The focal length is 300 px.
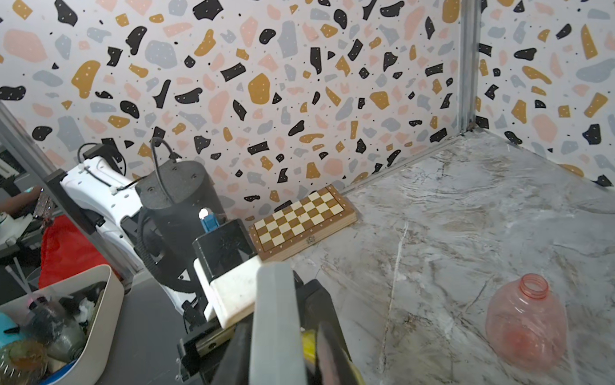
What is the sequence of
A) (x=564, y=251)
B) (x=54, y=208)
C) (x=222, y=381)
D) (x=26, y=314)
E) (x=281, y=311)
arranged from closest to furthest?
(x=222, y=381)
(x=281, y=311)
(x=564, y=251)
(x=26, y=314)
(x=54, y=208)

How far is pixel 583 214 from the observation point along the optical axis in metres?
0.601

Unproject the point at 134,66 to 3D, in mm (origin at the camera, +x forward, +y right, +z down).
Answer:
(563, -352, -239)

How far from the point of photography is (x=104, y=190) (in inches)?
14.72

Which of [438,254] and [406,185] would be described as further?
[406,185]

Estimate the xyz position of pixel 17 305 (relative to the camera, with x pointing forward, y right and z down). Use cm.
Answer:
(66.6, -68.2, 24.6)

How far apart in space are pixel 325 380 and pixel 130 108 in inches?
26.74

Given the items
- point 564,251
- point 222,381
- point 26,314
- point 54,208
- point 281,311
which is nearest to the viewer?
point 222,381

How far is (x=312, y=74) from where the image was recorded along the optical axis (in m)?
0.700

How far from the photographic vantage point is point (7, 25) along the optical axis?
0.460 meters

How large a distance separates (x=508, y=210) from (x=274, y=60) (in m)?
0.572

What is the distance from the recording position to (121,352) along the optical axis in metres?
0.606

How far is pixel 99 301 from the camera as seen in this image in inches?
25.97

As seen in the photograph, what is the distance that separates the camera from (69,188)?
39.5 cm

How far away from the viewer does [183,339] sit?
220 millimetres

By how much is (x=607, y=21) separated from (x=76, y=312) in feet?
3.802

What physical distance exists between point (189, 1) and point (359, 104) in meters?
0.454

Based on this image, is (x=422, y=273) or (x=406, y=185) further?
(x=406, y=185)

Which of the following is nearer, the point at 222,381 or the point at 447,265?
the point at 222,381

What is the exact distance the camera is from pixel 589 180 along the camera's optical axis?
656mm

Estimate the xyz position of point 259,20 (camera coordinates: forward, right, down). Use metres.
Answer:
(0.605, -0.103, -0.341)

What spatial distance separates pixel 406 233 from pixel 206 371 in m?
0.532

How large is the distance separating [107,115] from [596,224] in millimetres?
953
